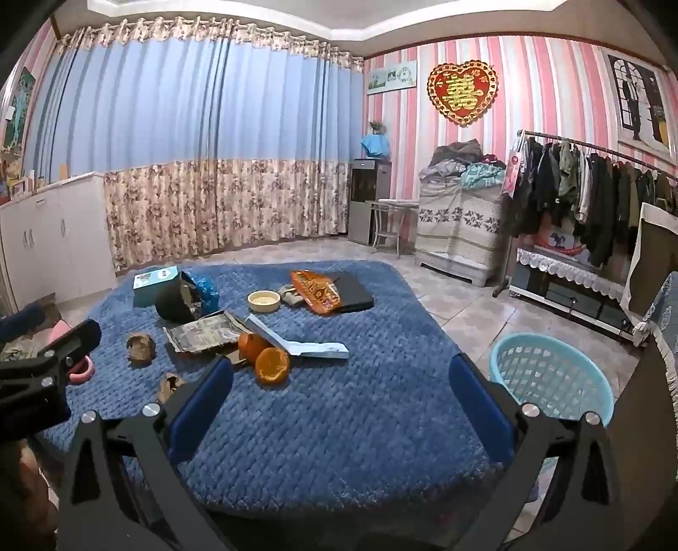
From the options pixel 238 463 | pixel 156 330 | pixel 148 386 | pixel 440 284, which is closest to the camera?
pixel 238 463

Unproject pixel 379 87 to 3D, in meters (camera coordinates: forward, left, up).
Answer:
(2.690, -0.509, 2.462)

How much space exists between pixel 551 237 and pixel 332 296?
227.6 cm

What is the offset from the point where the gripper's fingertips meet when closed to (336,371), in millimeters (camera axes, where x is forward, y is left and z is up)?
(197, 6, -84)

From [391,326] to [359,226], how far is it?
9.109 ft

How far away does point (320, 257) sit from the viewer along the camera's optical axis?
252.0cm

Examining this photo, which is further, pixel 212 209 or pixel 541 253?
pixel 212 209

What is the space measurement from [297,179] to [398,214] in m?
1.209

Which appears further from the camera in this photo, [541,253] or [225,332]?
[541,253]

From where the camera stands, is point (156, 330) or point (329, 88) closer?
point (156, 330)

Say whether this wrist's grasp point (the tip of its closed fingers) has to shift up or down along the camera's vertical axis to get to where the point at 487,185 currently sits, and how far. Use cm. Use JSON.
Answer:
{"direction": "up", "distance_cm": 75.6}

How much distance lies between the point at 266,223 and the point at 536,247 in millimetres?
2706

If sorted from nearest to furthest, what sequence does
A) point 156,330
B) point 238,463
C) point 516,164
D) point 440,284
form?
point 238,463
point 156,330
point 516,164
point 440,284

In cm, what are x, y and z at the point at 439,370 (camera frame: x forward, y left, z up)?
(32.1, -13.4, -12.4)

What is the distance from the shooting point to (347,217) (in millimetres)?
3319

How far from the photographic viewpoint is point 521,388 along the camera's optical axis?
0.400 meters

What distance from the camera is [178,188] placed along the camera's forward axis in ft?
6.527

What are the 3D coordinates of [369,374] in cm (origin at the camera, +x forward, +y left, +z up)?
(32.2, -3.7, -12.5)

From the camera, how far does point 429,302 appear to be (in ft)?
5.468

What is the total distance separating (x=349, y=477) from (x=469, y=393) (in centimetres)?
17.4

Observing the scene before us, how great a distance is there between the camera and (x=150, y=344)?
29.5 cm

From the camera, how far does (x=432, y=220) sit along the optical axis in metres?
2.172

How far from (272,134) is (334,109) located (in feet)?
2.983

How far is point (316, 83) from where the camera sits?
245.2 cm

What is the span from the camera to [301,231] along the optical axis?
10.084 feet

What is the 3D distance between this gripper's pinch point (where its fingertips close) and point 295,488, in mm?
158

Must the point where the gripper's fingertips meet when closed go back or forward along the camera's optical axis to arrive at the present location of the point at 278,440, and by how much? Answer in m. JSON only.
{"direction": "forward", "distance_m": 0.091}
